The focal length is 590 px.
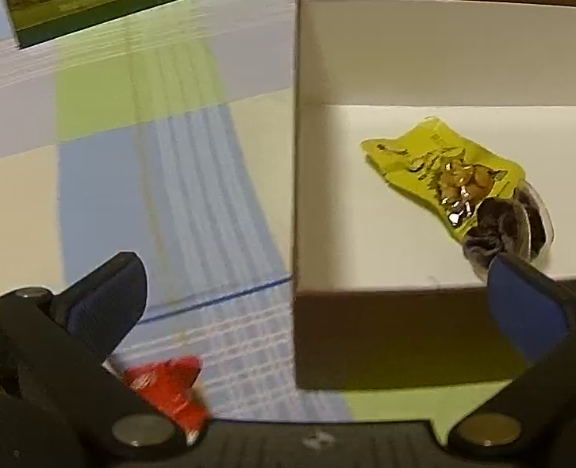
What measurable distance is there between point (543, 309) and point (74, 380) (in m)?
0.085

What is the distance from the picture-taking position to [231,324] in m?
0.367

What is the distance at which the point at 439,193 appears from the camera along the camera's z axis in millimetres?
406

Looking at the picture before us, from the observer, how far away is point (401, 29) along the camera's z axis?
1.348 ft

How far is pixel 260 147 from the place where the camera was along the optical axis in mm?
452

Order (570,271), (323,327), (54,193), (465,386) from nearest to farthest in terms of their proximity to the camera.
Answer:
1. (323,327)
2. (465,386)
3. (570,271)
4. (54,193)

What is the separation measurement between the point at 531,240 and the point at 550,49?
177mm

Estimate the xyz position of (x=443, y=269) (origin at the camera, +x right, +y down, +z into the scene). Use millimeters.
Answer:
(102, 25, 385)

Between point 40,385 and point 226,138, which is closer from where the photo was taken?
point 40,385

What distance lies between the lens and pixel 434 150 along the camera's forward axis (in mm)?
436

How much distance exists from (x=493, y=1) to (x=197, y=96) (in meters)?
0.251

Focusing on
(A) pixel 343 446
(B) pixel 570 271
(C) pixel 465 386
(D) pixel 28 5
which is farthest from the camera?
(D) pixel 28 5

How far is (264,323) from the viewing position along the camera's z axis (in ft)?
1.206

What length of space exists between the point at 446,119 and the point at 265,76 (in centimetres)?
15.9

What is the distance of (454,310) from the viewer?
25.4cm

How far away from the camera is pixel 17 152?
0.446 m

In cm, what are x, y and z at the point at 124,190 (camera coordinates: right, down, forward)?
(-12.1, -2.9, 42.7)

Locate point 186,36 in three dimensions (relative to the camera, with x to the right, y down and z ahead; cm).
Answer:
(-9.8, -18.4, 53.3)

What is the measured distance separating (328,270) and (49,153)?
24.0 centimetres

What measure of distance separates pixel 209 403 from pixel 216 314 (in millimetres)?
60

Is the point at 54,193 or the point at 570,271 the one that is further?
the point at 54,193

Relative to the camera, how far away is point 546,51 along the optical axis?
0.422 m
